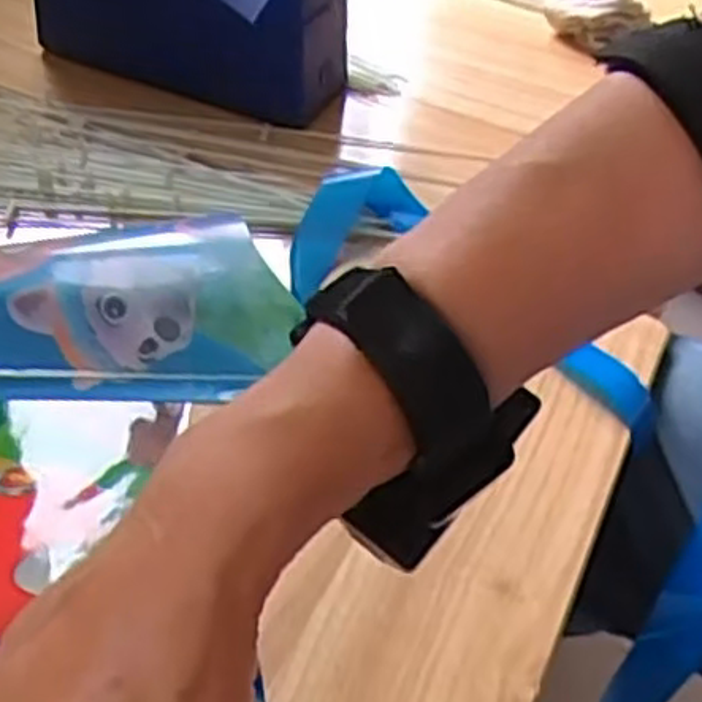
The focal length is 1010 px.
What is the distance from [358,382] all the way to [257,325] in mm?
220

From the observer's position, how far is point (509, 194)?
0.27 metres

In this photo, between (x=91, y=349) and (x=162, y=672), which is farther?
(x=91, y=349)

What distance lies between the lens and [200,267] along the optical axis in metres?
0.48

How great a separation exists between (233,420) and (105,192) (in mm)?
334

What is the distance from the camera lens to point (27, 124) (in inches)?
23.85

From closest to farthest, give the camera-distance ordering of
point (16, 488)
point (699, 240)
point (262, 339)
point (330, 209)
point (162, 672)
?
1. point (162, 672)
2. point (699, 240)
3. point (16, 488)
4. point (262, 339)
5. point (330, 209)

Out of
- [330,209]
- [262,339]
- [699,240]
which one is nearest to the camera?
[699,240]

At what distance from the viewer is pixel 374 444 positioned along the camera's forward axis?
10.14 inches

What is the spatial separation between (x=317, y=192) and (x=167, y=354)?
0.452 ft

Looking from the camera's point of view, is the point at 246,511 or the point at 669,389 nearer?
the point at 246,511

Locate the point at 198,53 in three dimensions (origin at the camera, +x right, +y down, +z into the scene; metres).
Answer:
(-0.094, -0.183, 0.610)

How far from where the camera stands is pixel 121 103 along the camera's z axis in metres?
0.63

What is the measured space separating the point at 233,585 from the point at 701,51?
0.18 metres

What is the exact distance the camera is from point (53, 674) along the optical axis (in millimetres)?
252

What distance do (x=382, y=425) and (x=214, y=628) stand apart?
0.211 ft

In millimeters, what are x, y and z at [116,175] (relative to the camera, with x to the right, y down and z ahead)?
(-134, -100, 566)

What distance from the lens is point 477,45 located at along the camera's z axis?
0.70 meters

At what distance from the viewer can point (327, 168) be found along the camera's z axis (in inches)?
23.18

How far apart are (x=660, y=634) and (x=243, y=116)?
37.6 centimetres

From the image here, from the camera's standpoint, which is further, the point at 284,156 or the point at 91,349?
the point at 284,156

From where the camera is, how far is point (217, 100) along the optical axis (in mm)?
626

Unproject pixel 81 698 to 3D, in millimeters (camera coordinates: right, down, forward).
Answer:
(-66, 85, 246)
